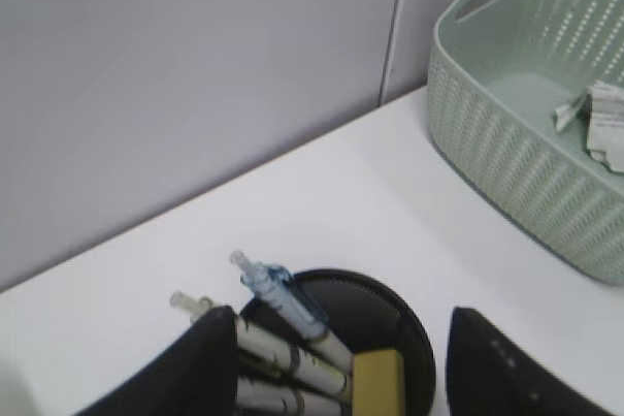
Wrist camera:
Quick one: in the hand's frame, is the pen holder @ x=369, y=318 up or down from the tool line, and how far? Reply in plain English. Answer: The up/down offset of the pen holder @ x=369, y=318 from the tool axis, in the gripper frame, is 0.057 m down.
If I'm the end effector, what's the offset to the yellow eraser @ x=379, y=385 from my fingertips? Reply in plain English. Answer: Go 0.018 m right, 0.078 m down and 0.077 m forward.
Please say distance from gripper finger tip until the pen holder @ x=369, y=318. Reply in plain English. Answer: Estimated at 0.114 m.
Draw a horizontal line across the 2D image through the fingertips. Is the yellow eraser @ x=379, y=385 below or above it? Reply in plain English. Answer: The yellow eraser @ x=379, y=385 appears below the fingertips in the 2D image.
